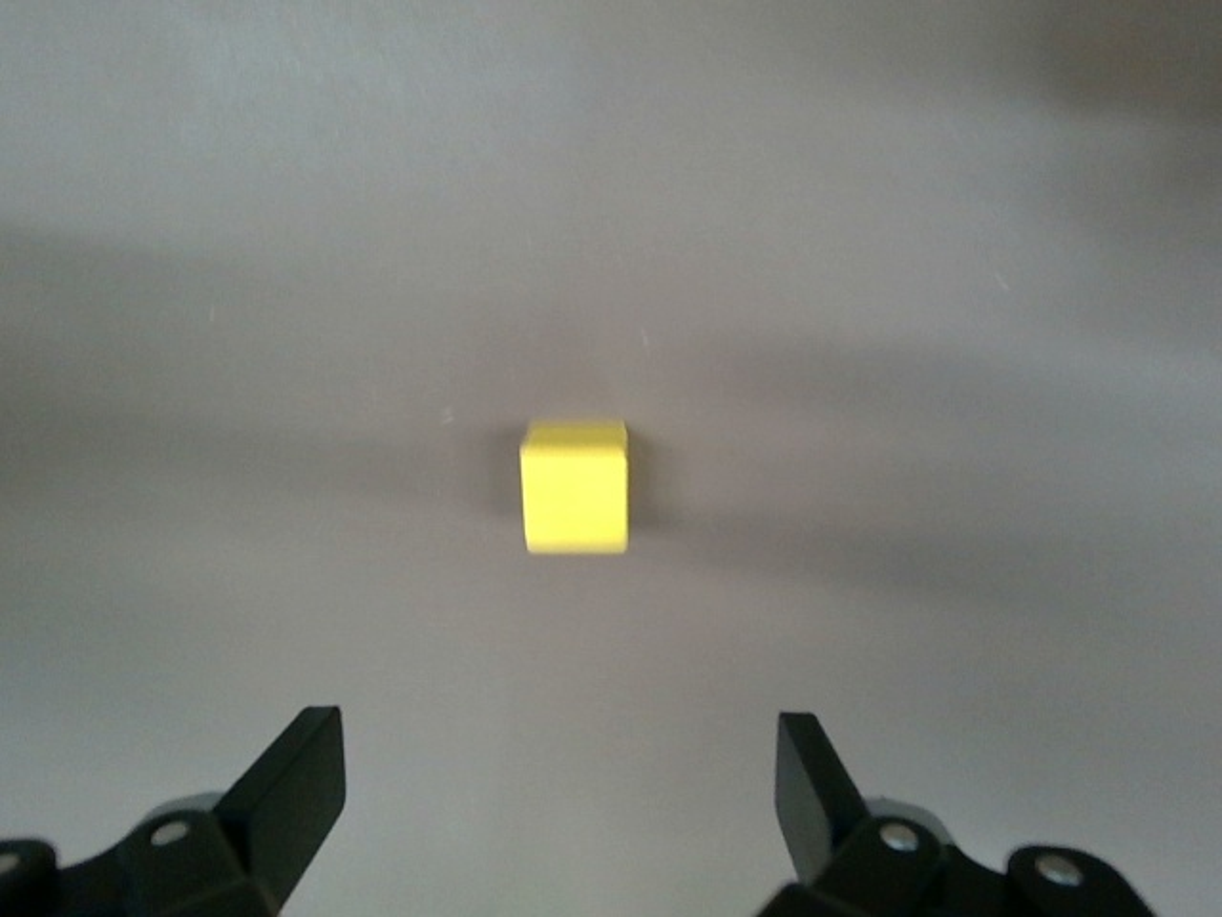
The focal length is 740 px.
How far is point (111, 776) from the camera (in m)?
0.481
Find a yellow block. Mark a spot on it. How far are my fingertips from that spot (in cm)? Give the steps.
Where the fingertips would meet: at (567, 730), depth ≈ 16.4 cm
Yellow block: at (575, 463), depth ≈ 34.8 cm
Forward = object depth − fingertip depth = 34.8 − 16.4 = 18.4 cm
Right of the fingertips ≈ -0.8 cm
Down from the fingertips ≈ -5.9 cm
Straight-line distance = √(forward² + right² + down²) = √(18.4² + (-0.8)² + (-5.9)²) = 19.3 cm
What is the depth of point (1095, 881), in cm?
9.3
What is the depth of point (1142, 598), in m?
0.407
